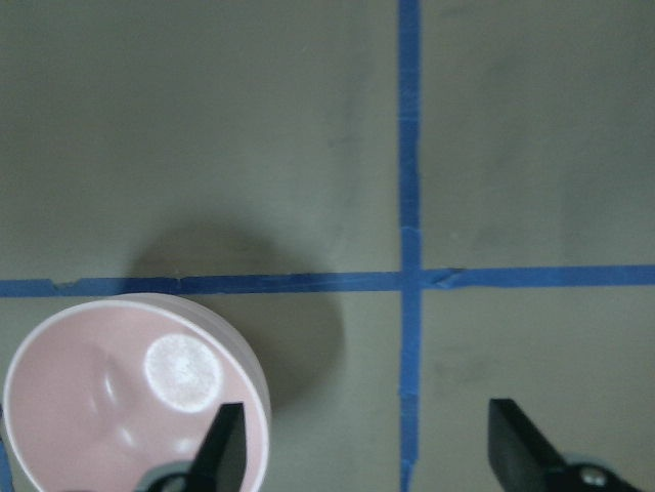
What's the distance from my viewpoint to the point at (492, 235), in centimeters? 23.3 centimeters.
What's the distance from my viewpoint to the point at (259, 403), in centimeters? 21.2 centimeters.
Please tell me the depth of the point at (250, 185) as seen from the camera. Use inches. 9.4 inches.
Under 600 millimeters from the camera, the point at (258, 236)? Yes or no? Yes.
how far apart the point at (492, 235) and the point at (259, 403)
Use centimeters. 13.6 centimeters.
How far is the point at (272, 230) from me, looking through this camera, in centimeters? 24.3 centimeters.
